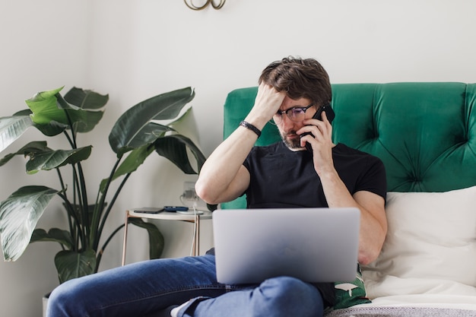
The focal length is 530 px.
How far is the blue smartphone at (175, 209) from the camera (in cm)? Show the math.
Opposite edges: (162, 209), (188, 209)
Actual size parallel to the image plane ≈ 10.7 cm
Apparent size = 188 − 162 = 26 px
Distance = focal length × actual size / apparent size = 530 × 10.7 / 26 = 218.1 cm
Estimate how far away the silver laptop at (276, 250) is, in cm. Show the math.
Opposite edges: (214, 247), (358, 244)
Actual size parallel to the image plane ≈ 28.5 cm
Apparent size = √((358 − 214)² + (247 − 244)²) = 144 px
Distance = focal length × actual size / apparent size = 530 × 28.5 / 144 = 104.9 cm
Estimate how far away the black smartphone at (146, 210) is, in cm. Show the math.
Opposite edges: (133, 210), (163, 210)
Actual size parallel to the image plane ≈ 12.5 cm
Apparent size = 163 − 133 = 30 px
Distance = focal length × actual size / apparent size = 530 × 12.5 / 30 = 220.8 cm
